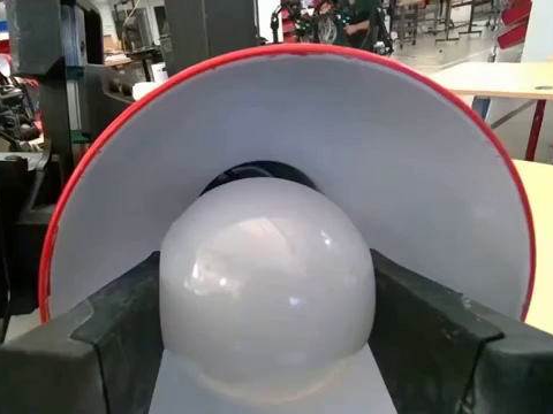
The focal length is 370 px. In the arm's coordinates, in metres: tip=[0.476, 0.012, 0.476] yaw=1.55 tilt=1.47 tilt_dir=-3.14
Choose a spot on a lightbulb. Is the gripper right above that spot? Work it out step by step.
Lightbulb: at (266, 270)
Going straight down, the gripper lands at: (267, 269)
Offset right in the image ≈ 0.001 m
Offset up in the image ≈ -0.025 m
Image right, in the arm's axes = (cos(yaw), sin(yaw)) = (cos(1.55), sin(1.55)) = (0.021, 1.000)
Image up, in the arm's axes = (-sin(yaw), cos(yaw)) = (-1.000, 0.021)
Move = offset right × image right + offset up × image up = 0.001 × (0.021, 1.000) + (-0.025) × (-1.000, 0.021) = (0.025, 0.000) m
New position = tip + move = (0.476, 0.012) + (0.025, 0.000) = (0.501, 0.012) m
Distance to move = √(0.025² + 0.000²) = 0.025 m
Lined up (within 0.02 m)? 0.025 ≥ 0.02, so no
